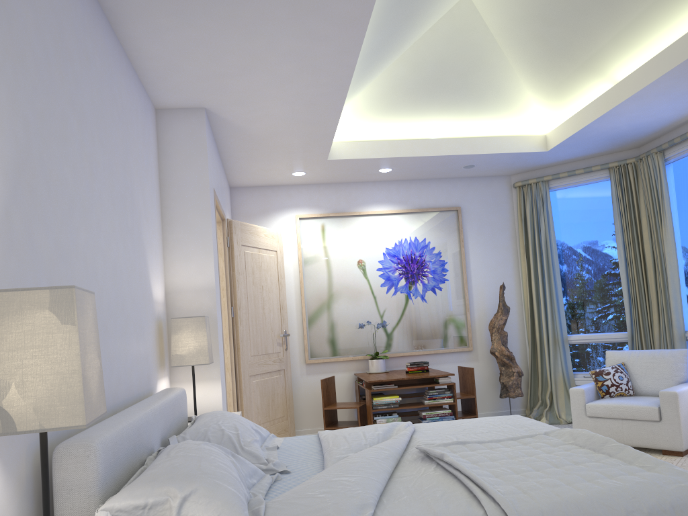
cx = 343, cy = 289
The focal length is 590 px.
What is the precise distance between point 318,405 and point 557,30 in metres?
3.78

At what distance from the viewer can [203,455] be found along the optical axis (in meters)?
1.77

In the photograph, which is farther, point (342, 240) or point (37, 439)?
point (342, 240)

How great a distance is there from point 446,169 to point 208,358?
11.0 ft

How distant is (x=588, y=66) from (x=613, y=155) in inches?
56.1

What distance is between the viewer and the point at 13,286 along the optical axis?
1.50 m

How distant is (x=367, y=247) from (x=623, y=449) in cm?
405

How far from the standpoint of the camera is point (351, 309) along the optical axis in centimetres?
588

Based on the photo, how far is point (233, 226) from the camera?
495cm

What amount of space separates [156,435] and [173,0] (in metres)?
1.81

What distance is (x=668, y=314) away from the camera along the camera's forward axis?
5.13m

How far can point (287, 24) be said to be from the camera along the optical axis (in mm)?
2802

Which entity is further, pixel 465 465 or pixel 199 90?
pixel 199 90

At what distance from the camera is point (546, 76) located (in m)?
4.76

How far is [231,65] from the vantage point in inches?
125

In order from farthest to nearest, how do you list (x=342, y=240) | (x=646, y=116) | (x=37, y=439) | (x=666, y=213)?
(x=342, y=240) → (x=666, y=213) → (x=646, y=116) → (x=37, y=439)

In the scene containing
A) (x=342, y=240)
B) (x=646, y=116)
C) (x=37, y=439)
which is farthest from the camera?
(x=342, y=240)

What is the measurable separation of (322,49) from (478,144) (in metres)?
2.56

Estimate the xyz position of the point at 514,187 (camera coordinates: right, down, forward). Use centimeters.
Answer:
(175, -105, 612)

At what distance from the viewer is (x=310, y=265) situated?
586 cm

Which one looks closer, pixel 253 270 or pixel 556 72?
pixel 556 72

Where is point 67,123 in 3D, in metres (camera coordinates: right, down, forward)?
(-0.93, -0.56, 2.00)

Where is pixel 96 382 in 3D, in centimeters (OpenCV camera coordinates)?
(-52, 20, 125)
